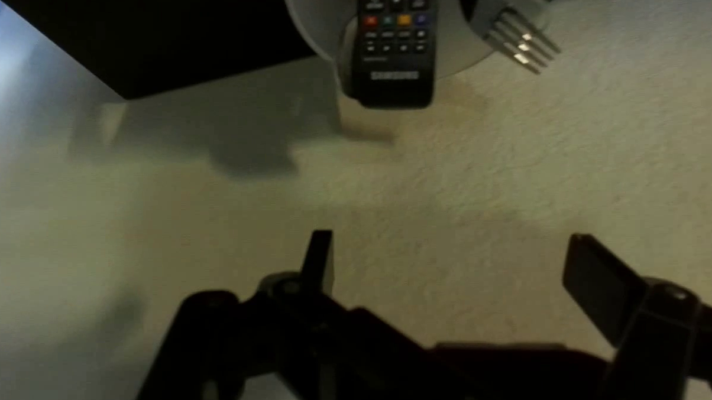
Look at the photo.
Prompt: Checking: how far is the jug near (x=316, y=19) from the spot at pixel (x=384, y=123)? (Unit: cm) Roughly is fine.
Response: Around 13 centimeters, point to point.

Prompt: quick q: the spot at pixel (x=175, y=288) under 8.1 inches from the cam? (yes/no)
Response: No.

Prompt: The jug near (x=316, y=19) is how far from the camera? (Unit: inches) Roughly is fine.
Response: Depth: 9 inches.

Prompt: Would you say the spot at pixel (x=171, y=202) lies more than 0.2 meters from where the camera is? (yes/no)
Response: Yes.

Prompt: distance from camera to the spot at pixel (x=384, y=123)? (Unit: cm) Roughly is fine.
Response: I'd estimate 35 centimeters.

